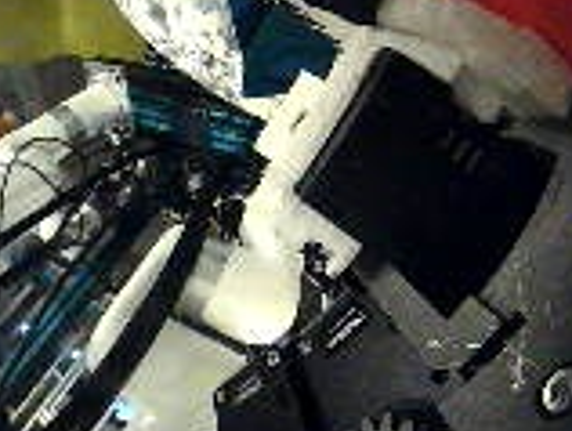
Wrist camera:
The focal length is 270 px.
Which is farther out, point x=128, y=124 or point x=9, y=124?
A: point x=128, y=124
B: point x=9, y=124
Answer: B
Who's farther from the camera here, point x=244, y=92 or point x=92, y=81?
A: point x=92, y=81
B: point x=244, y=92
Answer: A
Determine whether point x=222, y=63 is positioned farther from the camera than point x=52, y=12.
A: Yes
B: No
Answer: B
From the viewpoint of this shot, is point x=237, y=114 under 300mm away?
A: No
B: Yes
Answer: A
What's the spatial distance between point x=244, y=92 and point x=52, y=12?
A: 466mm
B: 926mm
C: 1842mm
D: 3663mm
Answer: B
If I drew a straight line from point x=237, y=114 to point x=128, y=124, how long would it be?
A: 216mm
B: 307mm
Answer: B
